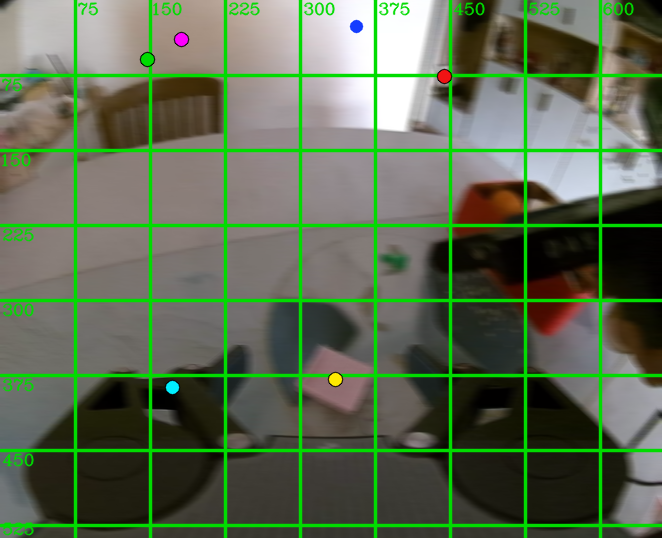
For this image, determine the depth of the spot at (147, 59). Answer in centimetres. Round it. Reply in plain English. Close to 73 cm.
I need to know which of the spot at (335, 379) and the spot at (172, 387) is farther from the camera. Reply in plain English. The spot at (335, 379) is further.
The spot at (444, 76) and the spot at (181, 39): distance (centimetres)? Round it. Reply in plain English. Straight line: 259 cm.
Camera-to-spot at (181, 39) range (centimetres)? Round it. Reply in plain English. Roughly 73 cm from the viewpoint.
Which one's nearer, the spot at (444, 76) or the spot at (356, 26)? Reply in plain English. The spot at (356, 26), I think.
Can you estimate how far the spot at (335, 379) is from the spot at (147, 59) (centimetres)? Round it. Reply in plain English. Looks like 115 cm.
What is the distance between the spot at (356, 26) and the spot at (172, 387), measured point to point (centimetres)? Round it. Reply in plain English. Roughly 128 cm in a straight line.
